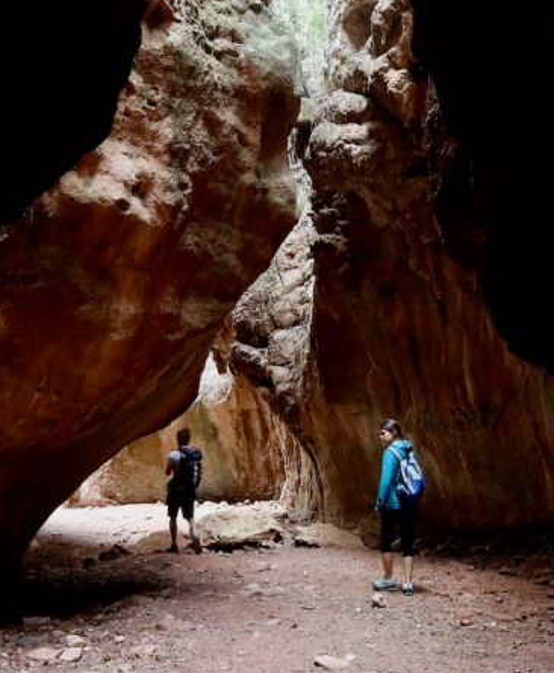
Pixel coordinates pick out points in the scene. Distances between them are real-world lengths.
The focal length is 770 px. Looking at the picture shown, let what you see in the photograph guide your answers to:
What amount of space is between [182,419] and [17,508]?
617 inches

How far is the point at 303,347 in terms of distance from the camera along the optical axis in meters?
14.4

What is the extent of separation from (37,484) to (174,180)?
319 cm

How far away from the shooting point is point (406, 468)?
8123 millimetres

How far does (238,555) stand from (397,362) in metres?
3.77

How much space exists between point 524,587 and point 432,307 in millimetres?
4089

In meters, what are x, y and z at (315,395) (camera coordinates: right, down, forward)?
(0.67, 1.03, 13.44)

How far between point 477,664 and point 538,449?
4613 mm

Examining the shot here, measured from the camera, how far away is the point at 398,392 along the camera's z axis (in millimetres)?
11739

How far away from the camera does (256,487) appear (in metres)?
21.0

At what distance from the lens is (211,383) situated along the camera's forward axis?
2084 centimetres

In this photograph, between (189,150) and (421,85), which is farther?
(421,85)

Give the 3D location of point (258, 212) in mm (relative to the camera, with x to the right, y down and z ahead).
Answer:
(-183, -1175, 7383)

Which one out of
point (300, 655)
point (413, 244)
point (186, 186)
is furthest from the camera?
point (413, 244)

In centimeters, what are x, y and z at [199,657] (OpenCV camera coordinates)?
(-56, 229, 543)

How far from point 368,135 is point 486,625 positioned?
20.8ft

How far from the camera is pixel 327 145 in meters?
10.8

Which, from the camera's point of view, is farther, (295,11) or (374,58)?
(295,11)

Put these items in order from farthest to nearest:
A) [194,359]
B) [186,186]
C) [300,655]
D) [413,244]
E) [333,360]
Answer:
[333,360] → [413,244] → [194,359] → [186,186] → [300,655]

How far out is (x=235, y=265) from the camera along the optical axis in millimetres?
7281

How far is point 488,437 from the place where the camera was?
406 inches

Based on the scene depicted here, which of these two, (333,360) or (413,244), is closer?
(413,244)

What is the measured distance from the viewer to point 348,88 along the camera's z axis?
1098cm
